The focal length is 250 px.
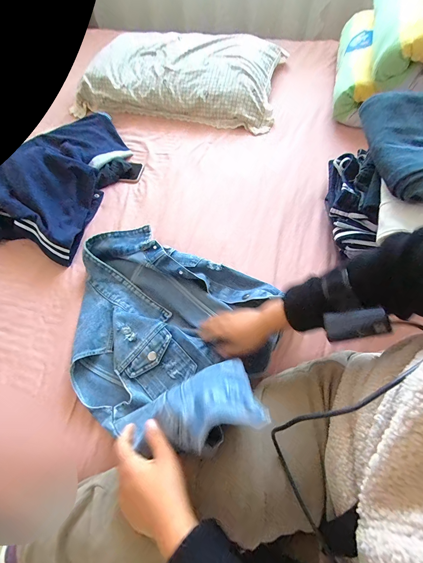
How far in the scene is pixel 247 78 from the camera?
2.763ft

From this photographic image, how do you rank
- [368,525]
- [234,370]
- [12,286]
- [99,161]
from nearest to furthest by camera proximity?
[368,525], [234,370], [12,286], [99,161]

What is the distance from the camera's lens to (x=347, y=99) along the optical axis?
2.615 ft

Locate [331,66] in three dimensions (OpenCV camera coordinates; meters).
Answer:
(0.464, -0.832, 0.978)

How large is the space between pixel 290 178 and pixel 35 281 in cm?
75.0

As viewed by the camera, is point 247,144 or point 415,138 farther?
point 247,144

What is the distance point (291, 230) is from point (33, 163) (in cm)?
73.0

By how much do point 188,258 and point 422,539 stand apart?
1.672ft

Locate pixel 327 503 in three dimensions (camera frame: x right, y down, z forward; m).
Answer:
(0.142, 0.273, 0.311)

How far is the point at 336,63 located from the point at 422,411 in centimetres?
125.7

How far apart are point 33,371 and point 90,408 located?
16.0cm

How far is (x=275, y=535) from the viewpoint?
347 mm

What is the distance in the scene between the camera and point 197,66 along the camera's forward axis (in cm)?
87.2

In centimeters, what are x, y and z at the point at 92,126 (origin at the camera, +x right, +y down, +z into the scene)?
(-39.2, -51.1, 83.2)

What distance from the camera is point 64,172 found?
71.4 centimetres

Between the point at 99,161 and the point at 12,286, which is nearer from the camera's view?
the point at 12,286

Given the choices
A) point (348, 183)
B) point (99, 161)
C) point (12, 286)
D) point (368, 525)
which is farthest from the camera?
point (99, 161)

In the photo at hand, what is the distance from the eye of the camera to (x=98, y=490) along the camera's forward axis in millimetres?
357

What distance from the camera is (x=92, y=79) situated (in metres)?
0.898

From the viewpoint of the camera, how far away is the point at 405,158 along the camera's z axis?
0.437 meters

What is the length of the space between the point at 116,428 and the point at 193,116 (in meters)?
0.948

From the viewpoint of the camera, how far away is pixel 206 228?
0.675m

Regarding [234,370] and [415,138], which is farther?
[415,138]
